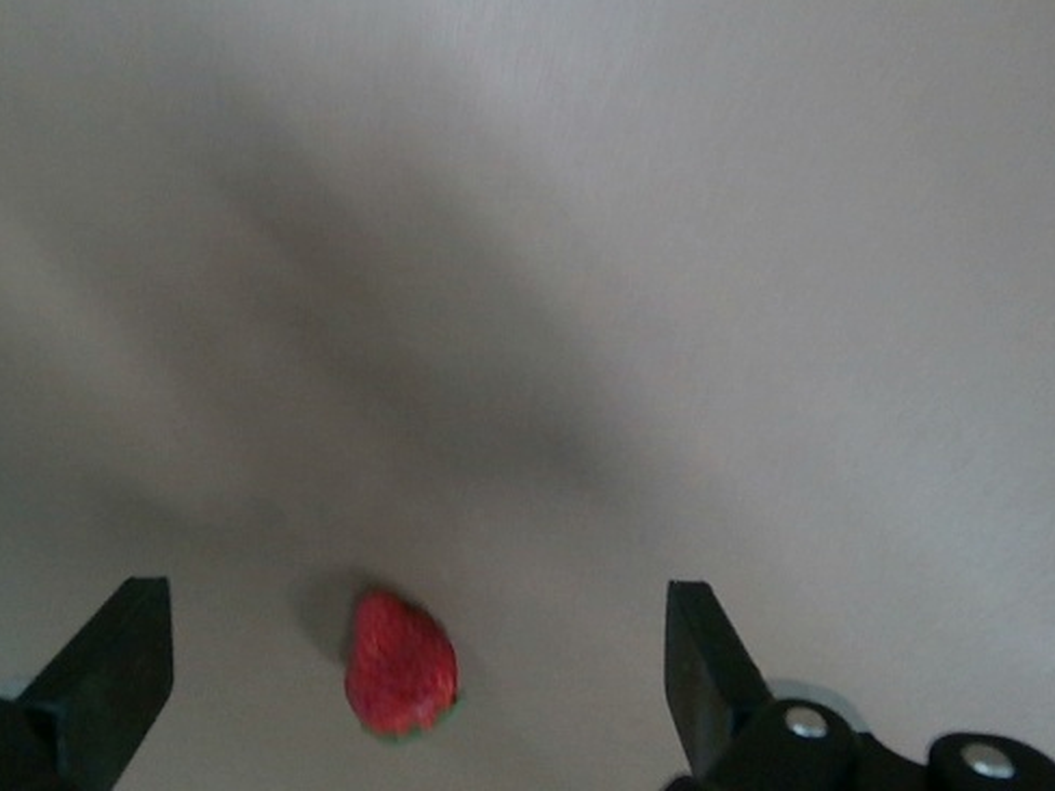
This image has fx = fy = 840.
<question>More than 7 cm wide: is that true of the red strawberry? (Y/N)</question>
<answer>N</answer>
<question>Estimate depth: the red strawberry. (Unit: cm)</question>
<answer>22.7</answer>
